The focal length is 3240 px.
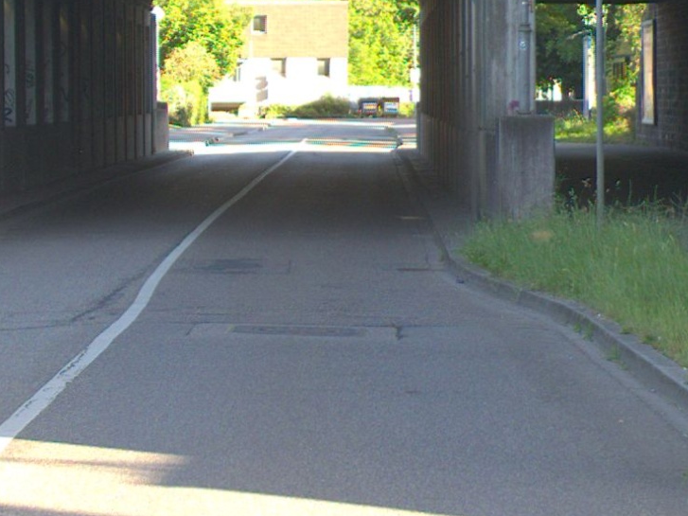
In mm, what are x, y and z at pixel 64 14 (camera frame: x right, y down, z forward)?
(-4900, -4243, 56862)

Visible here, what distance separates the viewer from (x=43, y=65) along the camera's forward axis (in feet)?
176

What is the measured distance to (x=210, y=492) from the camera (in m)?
13.5

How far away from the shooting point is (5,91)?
157ft

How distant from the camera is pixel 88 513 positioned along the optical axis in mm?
12714

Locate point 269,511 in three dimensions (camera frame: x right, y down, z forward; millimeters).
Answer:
(-295, 996, 12872)

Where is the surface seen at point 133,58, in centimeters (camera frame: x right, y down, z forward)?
(-461, -435, 7104)

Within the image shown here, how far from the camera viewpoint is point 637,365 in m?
21.1

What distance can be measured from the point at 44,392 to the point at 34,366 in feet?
5.65

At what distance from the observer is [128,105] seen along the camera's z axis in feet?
233

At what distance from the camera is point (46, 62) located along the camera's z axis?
5377cm

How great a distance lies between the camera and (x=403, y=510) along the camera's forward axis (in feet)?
42.8

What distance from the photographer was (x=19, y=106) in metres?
50.6
